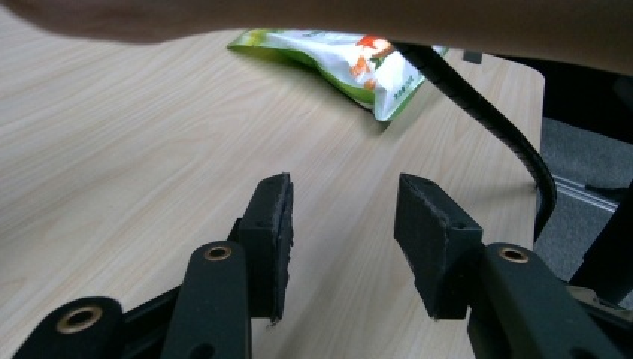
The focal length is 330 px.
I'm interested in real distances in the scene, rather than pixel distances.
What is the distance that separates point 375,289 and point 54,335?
15.1 cm

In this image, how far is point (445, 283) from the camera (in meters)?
0.076

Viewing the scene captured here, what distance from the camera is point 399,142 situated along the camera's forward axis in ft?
0.873

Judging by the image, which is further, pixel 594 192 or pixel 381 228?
pixel 594 192

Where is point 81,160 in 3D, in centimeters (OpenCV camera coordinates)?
(-16.4, -1.3, 22.4)

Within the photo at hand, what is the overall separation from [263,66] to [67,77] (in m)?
0.177

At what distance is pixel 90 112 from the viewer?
260 millimetres

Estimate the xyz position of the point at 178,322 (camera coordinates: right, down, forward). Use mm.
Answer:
(-23, 23, 52)

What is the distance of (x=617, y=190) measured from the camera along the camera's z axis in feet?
3.823

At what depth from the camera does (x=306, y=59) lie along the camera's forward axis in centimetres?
30.7

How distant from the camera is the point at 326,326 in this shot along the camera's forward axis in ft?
0.532

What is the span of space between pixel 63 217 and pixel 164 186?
58 millimetres

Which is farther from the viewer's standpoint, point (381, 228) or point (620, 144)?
point (620, 144)

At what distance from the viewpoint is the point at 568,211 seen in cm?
107.5

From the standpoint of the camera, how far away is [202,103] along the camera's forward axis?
0.917 feet

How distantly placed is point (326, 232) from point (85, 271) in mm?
133

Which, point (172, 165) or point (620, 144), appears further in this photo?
point (620, 144)
